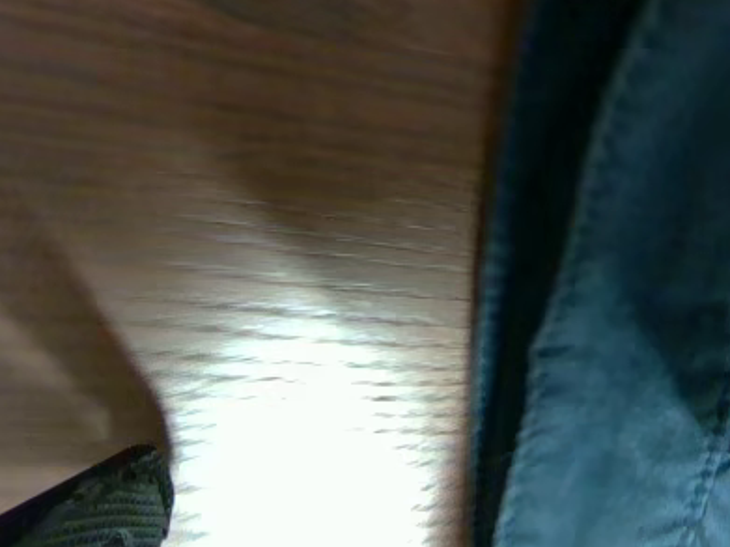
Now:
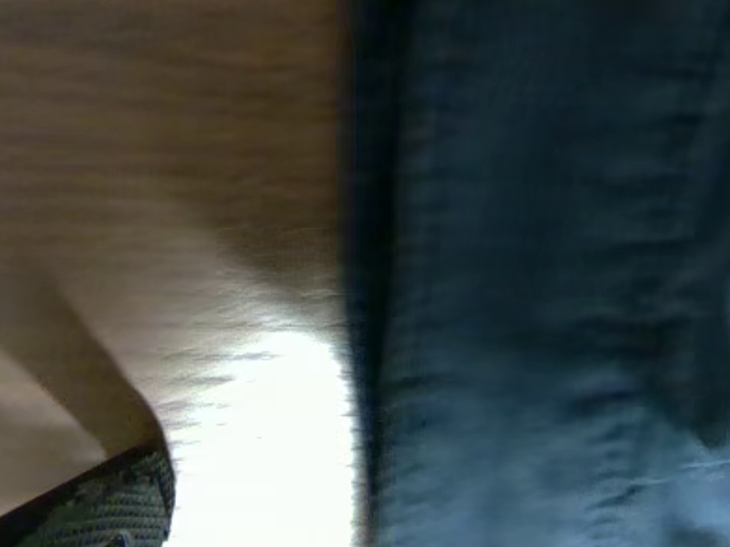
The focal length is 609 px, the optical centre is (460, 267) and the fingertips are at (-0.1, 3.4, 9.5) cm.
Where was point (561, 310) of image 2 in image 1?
[685, 295]
